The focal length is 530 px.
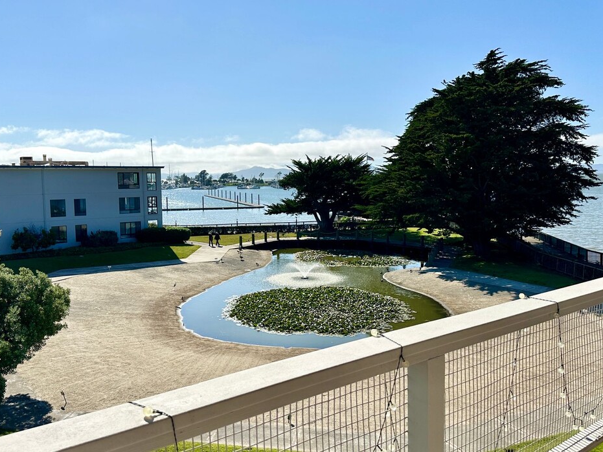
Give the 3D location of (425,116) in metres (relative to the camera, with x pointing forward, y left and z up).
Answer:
(32.53, -7.57, 6.70)

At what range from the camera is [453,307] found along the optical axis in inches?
842

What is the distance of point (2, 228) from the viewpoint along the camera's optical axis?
1269 inches

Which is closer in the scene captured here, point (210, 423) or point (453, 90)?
point (210, 423)

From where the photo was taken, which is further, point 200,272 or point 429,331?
point 200,272

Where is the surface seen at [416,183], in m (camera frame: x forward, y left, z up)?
(30.14, -6.47, 2.40)

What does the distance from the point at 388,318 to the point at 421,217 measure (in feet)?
36.5

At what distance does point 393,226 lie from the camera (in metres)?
33.5

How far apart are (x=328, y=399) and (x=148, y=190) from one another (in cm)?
3845

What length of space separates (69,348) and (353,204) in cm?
3099

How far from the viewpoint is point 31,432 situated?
122cm

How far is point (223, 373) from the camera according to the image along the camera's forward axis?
13.7 m

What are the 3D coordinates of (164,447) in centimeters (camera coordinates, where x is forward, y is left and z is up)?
(140, 37, -59)

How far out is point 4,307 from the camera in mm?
12056

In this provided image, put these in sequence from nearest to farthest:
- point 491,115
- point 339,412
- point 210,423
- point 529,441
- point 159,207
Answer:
point 210,423 < point 339,412 < point 529,441 < point 491,115 < point 159,207

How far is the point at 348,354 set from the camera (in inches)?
67.2

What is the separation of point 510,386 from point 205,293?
23.1m

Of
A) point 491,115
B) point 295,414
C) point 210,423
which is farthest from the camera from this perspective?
point 491,115

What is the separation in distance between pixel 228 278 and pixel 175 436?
89.9 feet

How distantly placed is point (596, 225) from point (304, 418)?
265 feet

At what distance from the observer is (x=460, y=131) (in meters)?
28.3

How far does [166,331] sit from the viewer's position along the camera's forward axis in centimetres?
1807

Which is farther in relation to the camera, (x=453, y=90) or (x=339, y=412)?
(x=453, y=90)
